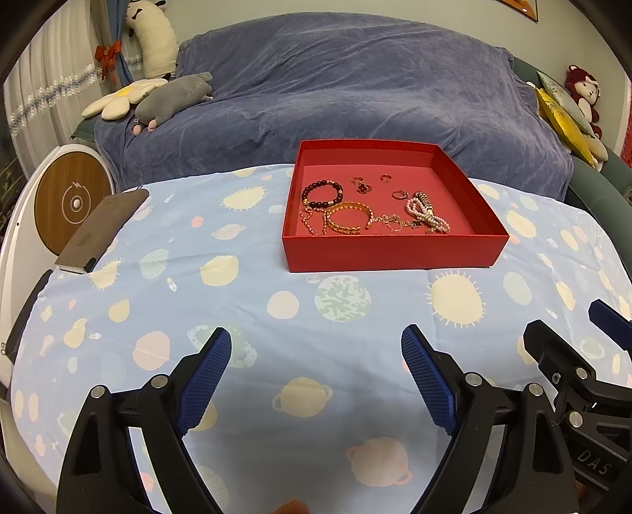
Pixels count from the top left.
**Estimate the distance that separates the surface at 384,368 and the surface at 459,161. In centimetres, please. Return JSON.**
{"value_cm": 82.1}

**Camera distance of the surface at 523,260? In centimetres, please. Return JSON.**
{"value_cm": 24.4}

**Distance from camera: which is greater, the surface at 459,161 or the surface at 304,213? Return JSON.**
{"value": "surface at 459,161"}

